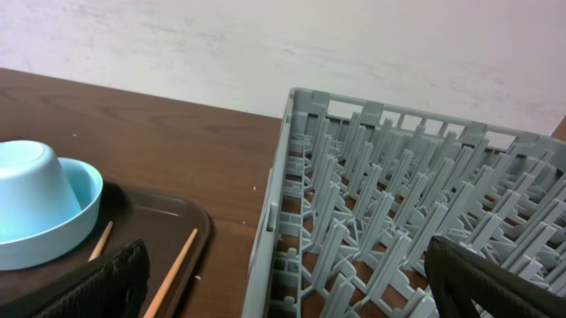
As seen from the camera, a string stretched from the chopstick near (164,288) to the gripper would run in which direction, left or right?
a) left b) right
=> b
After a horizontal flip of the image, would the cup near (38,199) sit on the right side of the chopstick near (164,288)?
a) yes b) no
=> a
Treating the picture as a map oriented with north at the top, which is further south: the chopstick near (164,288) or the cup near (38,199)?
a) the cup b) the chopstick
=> b
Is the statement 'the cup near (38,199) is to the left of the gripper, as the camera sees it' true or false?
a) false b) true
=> b
